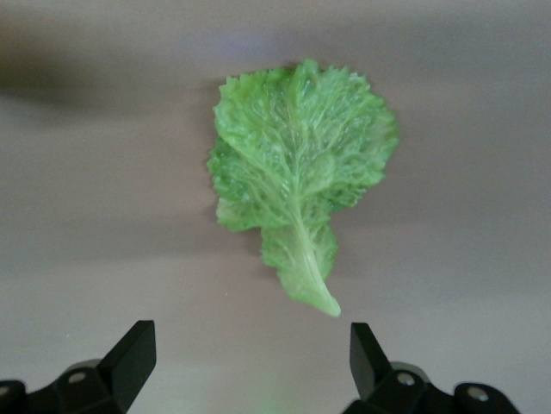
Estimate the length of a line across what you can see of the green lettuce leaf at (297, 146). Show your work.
Real span ≈ 12.6 cm
Opposite edges: (261, 254), (324, 71)
Span in pixels = √((324 - 261)² + (254 - 71)²) = 194 px
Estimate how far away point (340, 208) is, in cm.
23.9
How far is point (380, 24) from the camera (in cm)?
18.0
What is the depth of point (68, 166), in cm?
21.2
